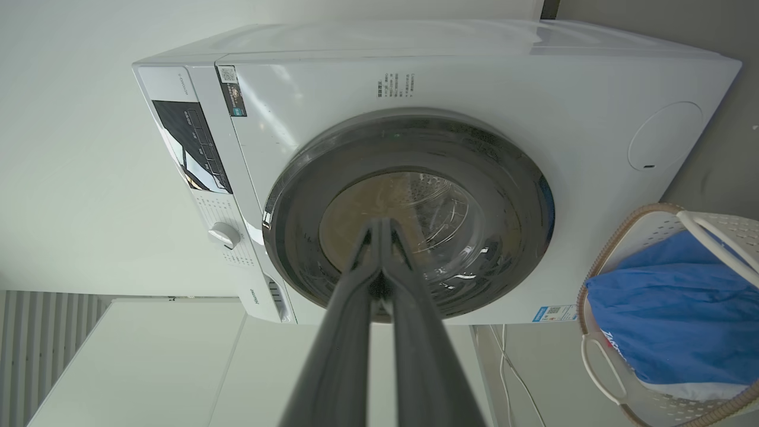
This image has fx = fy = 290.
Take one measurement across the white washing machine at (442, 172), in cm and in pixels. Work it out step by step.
Physical size ~ 81.9 cm
Edges: (180, 172), (676, 172)
Size in the image = 676 - 180 = 496 px
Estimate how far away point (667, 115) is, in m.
0.40
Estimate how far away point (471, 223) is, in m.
0.54
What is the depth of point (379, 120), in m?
0.37
